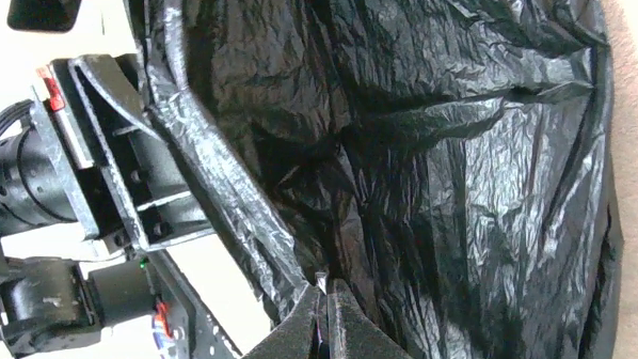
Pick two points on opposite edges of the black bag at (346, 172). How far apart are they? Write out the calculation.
Real size ≈ 12.4 cm
Edges: (184, 172), (611, 172)
Apparent size = 611 − 184 = 427 px
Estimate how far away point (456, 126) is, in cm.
14.6
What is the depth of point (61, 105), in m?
0.216
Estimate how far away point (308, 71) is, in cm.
16.6
